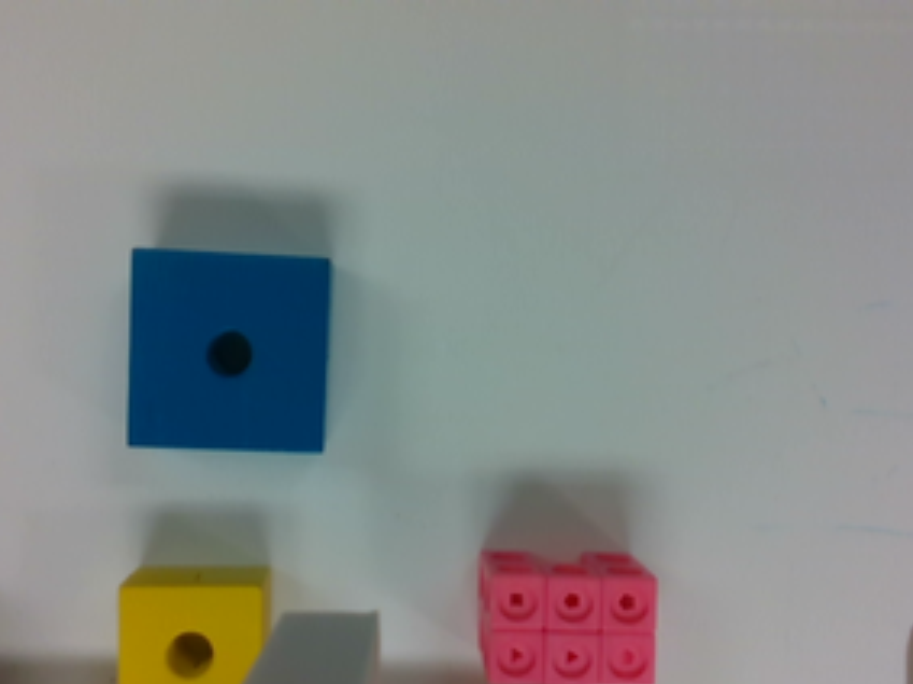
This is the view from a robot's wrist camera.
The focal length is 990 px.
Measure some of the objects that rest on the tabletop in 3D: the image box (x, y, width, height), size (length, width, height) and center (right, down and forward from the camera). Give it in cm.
pink plastic block: [481, 552, 67, 80], [2.2, 2.1, 3.9], [2.0, 9.1, 36.6] cm
pink plastic block: [581, 552, 77, 80], [2.3, 2.1, 4.0], [5.9, 9.2, 36.9] cm
blue cube block: [129, 248, 203, 204], [6.9, 6.9, 2.8], [-8.2, 0.3, 36.3] cm

